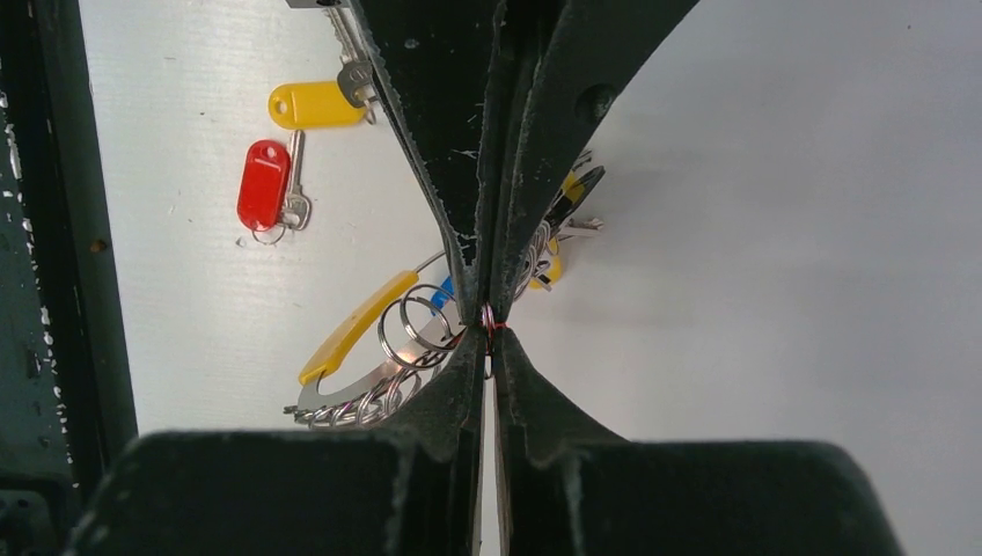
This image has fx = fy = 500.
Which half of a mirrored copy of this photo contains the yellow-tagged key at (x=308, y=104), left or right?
right

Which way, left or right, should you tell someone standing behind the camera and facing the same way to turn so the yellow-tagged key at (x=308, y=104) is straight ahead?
left

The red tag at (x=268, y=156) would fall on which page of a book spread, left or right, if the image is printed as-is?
left

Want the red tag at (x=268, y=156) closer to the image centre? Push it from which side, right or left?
left

